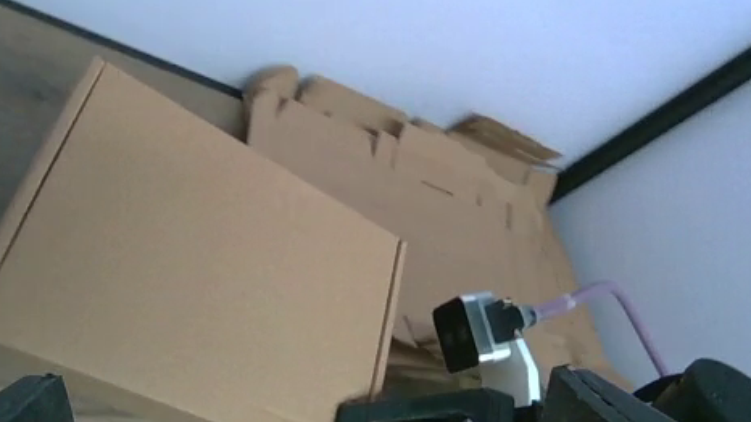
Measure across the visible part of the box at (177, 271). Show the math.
Actual size ≈ 20.3 cm
Endpoints: (18, 192), (383, 374)
Apparent size = √((383 − 18)² + (374 − 192)²) = 408 px
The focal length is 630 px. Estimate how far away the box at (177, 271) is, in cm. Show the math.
Distance from the camera = focal length × actual size / apparent size = 630 × 20.3 / 408 = 31.3 cm
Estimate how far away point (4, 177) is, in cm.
48.4
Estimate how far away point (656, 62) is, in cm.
81.3
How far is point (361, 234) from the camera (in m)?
0.36
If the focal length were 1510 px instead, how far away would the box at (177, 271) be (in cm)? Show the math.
Distance from the camera = focal length × actual size / apparent size = 1510 × 20.3 / 408 = 75.1 cm
